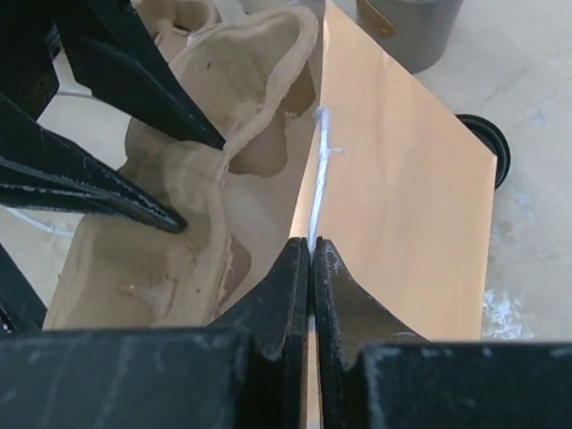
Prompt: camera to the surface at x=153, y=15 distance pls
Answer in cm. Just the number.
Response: 51.6

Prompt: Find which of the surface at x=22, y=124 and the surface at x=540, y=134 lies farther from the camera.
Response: surface at x=540, y=134

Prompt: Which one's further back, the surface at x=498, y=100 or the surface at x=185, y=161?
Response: surface at x=498, y=100

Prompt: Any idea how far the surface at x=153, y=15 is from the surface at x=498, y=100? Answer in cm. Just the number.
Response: 38.4

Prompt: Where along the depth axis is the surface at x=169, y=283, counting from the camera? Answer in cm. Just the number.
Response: 24.5

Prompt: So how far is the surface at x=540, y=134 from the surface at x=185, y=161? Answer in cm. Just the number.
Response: 42.6

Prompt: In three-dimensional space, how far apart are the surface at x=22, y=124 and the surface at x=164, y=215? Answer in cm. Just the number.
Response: 6.7

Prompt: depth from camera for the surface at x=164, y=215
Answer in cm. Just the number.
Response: 20.8

